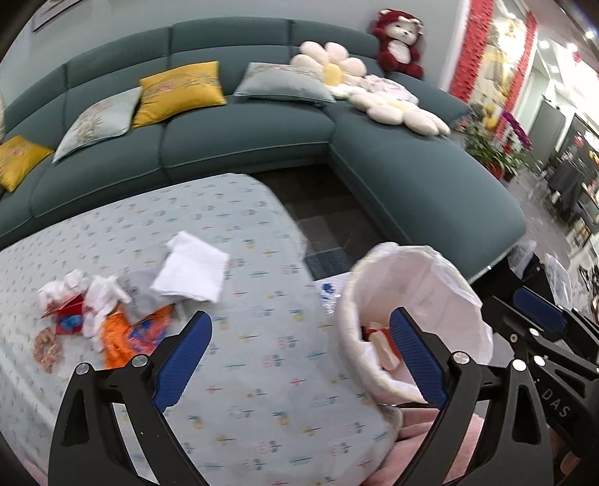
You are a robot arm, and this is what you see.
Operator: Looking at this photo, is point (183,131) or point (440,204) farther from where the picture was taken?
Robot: point (183,131)
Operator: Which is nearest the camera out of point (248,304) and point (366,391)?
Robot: point (366,391)
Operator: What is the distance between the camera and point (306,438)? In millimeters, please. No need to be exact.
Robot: 191
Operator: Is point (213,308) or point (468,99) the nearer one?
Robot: point (213,308)
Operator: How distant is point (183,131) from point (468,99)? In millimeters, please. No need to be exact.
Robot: 2123
